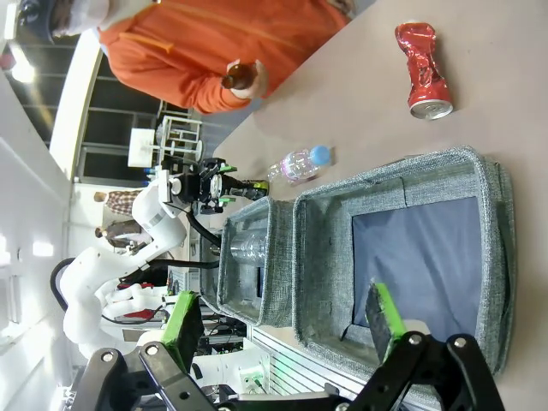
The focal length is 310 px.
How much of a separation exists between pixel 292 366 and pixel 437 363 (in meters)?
0.851

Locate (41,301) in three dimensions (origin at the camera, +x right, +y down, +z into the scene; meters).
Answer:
(-2.998, 1.159, 3.075)

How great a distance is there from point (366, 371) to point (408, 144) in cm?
28.0

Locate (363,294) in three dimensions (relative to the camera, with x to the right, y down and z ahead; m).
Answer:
(0.126, 0.116, 0.417)

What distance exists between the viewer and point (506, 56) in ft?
0.759

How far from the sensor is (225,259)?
28.92 inches

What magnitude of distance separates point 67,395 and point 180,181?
4544 millimetres

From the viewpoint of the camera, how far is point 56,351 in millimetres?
3301

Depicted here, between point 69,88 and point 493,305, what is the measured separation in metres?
6.319

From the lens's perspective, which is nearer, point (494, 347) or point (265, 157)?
point (494, 347)

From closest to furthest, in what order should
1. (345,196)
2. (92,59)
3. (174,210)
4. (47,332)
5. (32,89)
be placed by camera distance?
(345,196)
(174,210)
(47,332)
(32,89)
(92,59)

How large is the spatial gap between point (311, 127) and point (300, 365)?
632 millimetres

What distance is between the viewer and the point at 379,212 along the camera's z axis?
0.398 m

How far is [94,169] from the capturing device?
195.99 inches

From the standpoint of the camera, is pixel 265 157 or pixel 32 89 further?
pixel 32 89

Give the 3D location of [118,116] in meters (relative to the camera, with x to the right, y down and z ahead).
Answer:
(-2.966, -1.819, 5.205)

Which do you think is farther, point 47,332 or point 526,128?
point 47,332

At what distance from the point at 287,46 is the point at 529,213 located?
0.633m

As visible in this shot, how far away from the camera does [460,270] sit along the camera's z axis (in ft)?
0.934

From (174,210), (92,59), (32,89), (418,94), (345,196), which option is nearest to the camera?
(418,94)

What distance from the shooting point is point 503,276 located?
0.217m

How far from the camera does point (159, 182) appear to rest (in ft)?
2.381

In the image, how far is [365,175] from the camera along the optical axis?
1.059 feet
